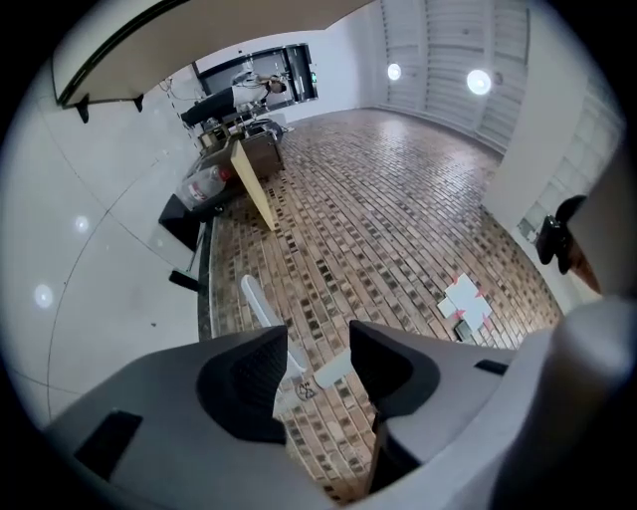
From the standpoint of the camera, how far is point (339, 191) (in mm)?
1299

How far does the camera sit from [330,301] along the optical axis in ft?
2.554

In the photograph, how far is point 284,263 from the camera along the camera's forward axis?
96.0 centimetres

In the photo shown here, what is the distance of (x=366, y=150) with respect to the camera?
1753 millimetres

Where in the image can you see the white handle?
(261, 304)

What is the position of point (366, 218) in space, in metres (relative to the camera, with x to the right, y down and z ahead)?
(0.345, -0.239, 1.063)

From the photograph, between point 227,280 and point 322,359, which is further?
point 227,280

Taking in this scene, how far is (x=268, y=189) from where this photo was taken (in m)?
1.533

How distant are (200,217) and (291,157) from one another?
1.467 meters

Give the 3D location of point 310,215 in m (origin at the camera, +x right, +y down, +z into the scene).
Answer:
(-0.076, -0.283, 1.176)

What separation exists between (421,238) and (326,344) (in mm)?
870

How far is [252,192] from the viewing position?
2.965 feet

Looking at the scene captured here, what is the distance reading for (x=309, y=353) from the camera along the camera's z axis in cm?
64.6

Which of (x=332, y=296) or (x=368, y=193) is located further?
(x=368, y=193)

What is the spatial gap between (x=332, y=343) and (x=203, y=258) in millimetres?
1193

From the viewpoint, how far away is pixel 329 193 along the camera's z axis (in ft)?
4.272

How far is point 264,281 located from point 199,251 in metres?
0.756

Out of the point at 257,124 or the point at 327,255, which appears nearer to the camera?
the point at 327,255
